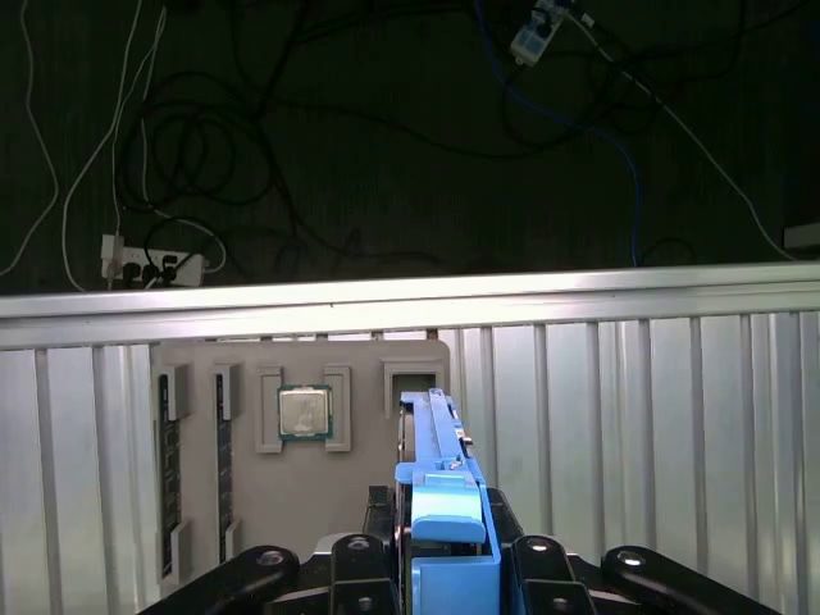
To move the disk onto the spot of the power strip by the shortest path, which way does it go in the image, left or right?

left

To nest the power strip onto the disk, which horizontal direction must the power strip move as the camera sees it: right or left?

right

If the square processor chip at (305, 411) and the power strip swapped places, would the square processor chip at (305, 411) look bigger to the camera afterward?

no

